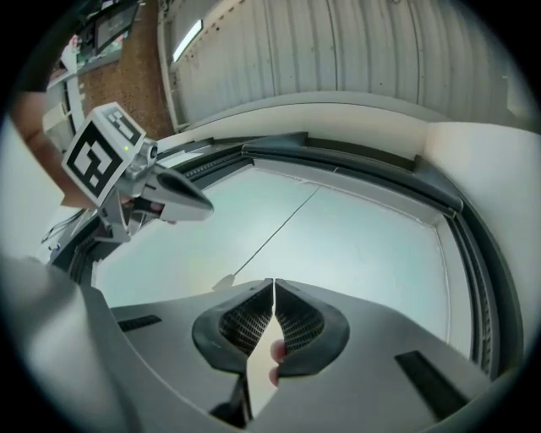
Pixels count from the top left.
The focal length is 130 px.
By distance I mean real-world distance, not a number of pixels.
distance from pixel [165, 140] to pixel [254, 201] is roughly 280.9 centimetres
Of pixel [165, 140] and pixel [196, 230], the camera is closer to pixel [196, 230].
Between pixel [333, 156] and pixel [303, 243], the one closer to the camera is pixel [303, 243].
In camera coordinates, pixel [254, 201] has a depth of 38.5 centimetres.
